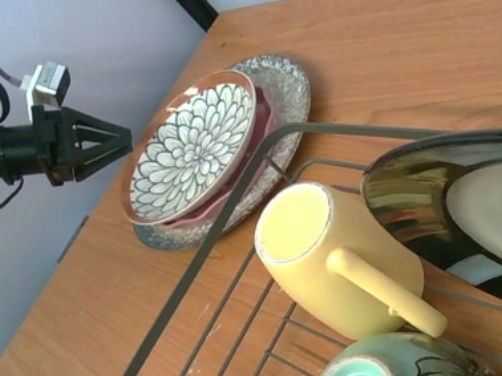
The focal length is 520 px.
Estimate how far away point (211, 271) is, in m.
0.54
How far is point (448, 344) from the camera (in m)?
0.32
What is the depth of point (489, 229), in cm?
23.8
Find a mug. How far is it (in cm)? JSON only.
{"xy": [322, 246], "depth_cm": 29.4}
